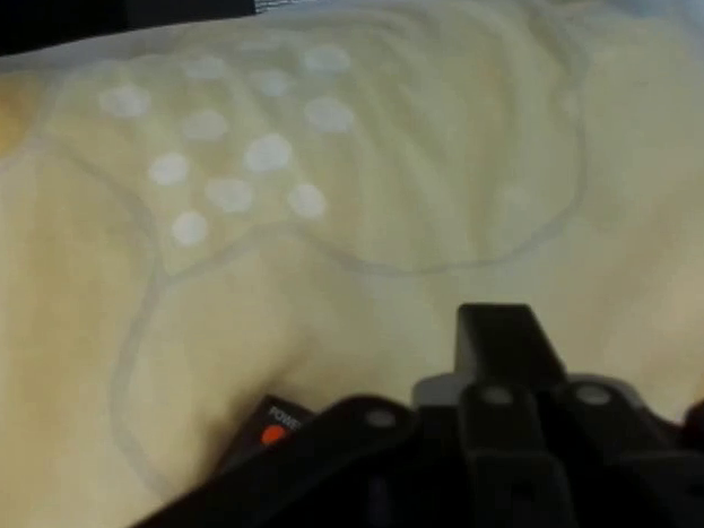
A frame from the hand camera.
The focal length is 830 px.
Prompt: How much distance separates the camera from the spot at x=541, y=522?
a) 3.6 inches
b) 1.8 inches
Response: a

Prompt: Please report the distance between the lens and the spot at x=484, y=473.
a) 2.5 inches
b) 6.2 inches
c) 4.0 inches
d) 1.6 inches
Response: c

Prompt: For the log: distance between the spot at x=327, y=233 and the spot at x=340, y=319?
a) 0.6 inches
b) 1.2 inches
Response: b

